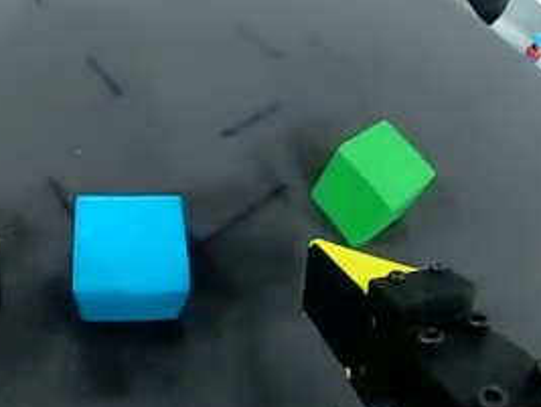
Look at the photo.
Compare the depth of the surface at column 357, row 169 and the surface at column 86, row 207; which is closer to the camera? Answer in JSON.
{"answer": "surface at column 86, row 207"}
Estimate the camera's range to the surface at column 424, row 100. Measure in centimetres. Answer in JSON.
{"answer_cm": 22.4}
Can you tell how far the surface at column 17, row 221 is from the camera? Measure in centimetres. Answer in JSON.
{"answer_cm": 12.9}
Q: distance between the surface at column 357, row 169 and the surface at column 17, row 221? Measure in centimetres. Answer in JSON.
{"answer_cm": 11.7}
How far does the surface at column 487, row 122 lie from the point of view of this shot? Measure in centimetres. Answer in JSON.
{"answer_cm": 22.9}
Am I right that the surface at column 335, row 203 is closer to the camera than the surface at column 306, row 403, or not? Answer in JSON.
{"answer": false}
